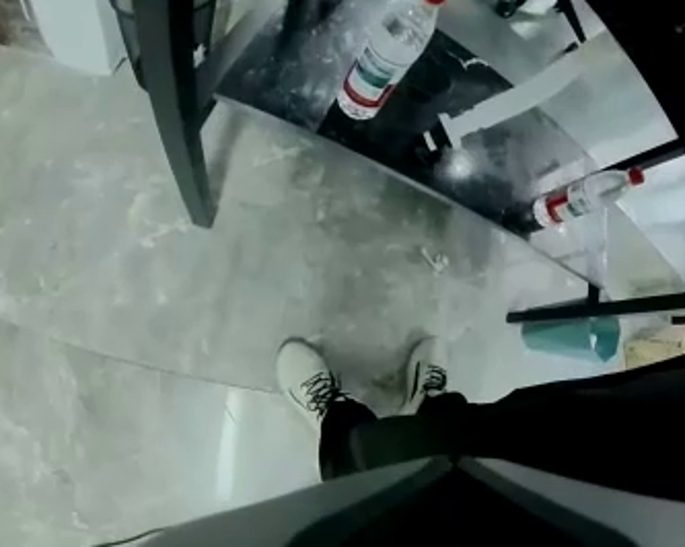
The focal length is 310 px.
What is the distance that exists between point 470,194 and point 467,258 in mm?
412

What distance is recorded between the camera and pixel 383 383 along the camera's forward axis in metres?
0.717

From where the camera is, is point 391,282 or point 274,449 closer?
point 274,449

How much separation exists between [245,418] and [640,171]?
2.809 ft

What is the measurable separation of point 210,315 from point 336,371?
0.943 feet

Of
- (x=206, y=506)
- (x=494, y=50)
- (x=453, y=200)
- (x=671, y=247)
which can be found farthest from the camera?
(x=671, y=247)

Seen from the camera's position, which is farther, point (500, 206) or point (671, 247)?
point (671, 247)

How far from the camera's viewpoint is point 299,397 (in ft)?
1.994

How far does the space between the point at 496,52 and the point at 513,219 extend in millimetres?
563

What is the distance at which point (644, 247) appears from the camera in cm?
95.3

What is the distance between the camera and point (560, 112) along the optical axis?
2.683ft

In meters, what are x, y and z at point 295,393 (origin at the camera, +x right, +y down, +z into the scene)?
(-0.102, 0.234, 0.614)

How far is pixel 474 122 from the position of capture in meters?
0.412

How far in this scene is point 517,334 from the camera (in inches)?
34.00

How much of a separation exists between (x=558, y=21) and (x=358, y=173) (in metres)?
1.078

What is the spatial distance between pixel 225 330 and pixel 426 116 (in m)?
0.552

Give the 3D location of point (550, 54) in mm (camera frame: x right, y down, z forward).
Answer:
(634, -786, 794)

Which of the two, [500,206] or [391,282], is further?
[391,282]

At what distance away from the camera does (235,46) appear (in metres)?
0.408

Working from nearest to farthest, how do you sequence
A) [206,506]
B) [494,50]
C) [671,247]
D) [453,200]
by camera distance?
[453,200]
[206,506]
[494,50]
[671,247]

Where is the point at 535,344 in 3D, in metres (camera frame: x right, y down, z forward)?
(0.593, 0.222, 0.824)

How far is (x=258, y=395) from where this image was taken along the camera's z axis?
643 mm

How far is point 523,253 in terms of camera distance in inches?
36.53
